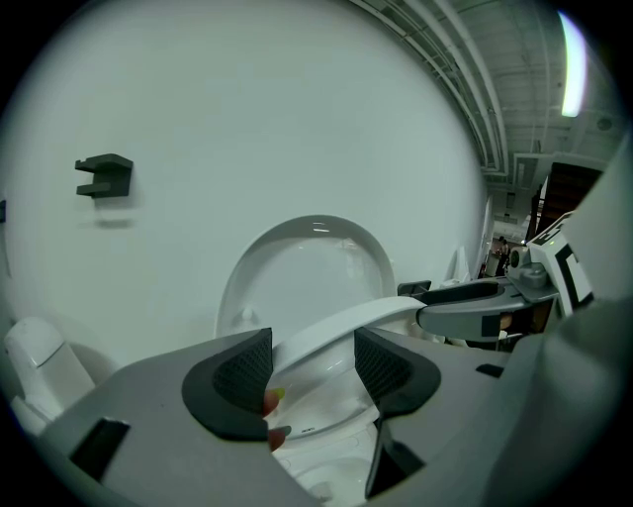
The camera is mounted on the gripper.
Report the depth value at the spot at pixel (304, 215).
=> 0.215 metres
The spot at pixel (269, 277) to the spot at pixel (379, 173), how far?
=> 0.609 metres
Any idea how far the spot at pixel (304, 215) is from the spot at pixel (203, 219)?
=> 0.315 metres
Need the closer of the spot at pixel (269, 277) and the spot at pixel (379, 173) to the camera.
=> the spot at pixel (269, 277)
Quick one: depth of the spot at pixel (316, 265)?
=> 0.262 metres
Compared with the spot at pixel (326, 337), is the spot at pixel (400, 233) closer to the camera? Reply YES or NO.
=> NO
